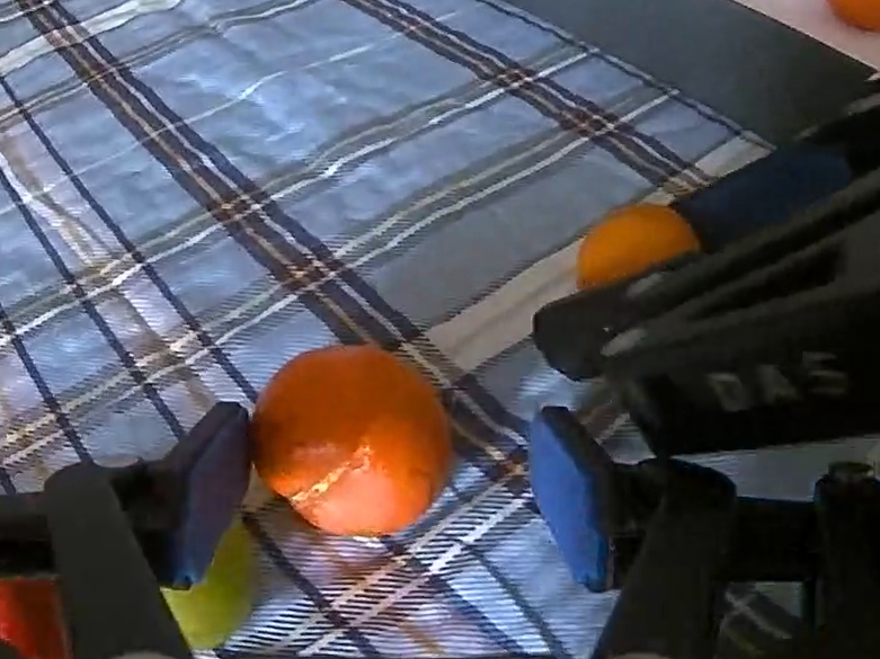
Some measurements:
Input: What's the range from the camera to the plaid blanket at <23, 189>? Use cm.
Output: About 25.0 cm.
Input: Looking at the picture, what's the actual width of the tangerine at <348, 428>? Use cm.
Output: About 3.8 cm.
